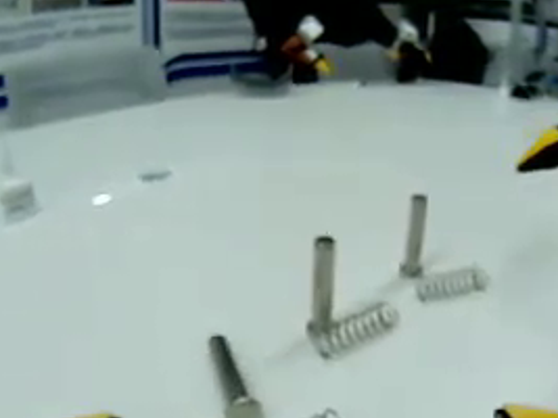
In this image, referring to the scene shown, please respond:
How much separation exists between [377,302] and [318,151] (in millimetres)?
371

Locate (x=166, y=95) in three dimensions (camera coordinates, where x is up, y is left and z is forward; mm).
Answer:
(316, 316, 1182)

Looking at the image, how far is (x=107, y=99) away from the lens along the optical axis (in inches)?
41.90

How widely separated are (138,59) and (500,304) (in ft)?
3.60

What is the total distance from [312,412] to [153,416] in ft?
0.24

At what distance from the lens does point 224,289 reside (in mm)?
292

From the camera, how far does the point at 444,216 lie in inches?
15.75

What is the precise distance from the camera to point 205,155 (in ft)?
1.97

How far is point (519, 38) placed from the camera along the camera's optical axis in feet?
6.61

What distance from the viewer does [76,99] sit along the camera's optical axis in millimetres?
1004

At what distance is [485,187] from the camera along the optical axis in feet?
1.56

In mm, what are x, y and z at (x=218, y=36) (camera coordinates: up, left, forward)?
(995, 357, 2420)

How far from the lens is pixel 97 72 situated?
3.377 ft

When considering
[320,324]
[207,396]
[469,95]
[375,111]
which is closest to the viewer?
[207,396]

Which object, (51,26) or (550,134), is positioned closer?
(550,134)

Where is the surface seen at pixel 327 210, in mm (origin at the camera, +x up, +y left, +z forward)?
(-1, -45, 414)

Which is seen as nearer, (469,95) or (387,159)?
(387,159)

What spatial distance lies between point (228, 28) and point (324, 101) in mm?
1657

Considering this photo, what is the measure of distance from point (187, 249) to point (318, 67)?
49.24 inches

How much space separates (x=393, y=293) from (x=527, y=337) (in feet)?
0.31

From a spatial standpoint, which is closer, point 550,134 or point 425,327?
point 425,327

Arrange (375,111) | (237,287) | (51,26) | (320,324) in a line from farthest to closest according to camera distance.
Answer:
(51,26), (375,111), (237,287), (320,324)

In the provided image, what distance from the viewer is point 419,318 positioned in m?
0.26
